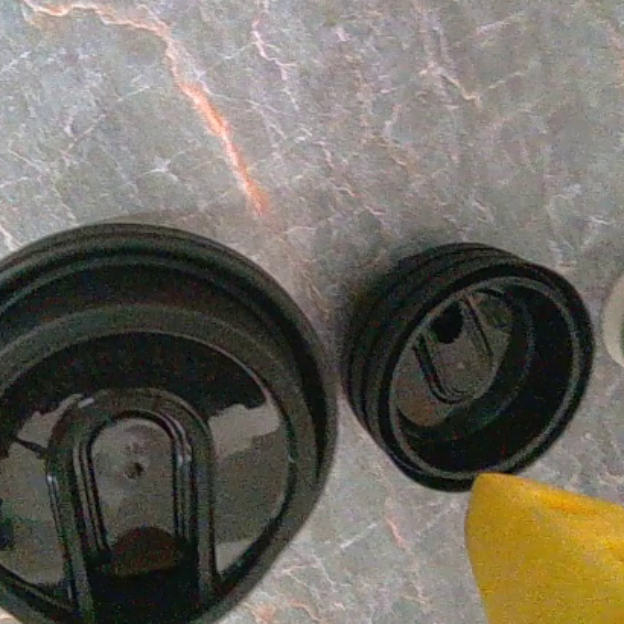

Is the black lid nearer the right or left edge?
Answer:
right
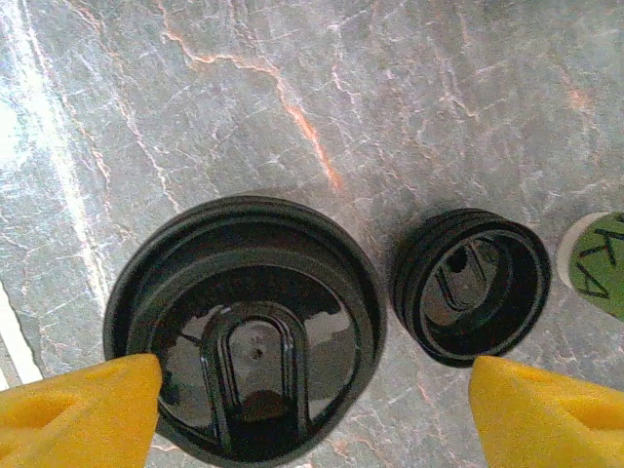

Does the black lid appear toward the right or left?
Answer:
right
